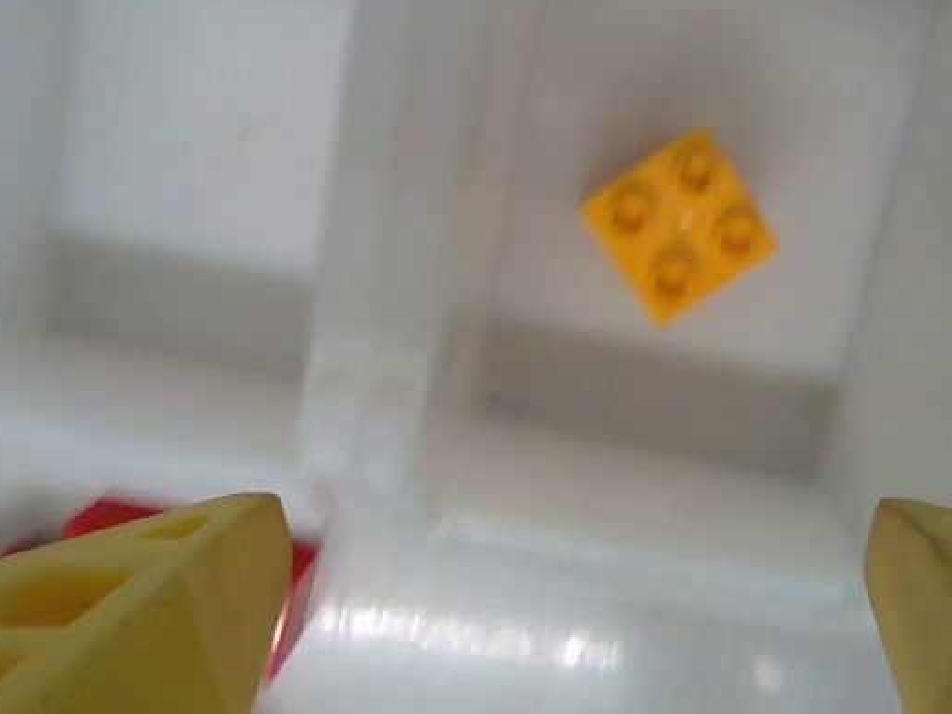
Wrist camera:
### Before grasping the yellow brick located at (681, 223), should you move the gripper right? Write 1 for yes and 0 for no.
1

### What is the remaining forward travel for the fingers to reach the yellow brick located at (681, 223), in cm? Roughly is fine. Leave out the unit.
8

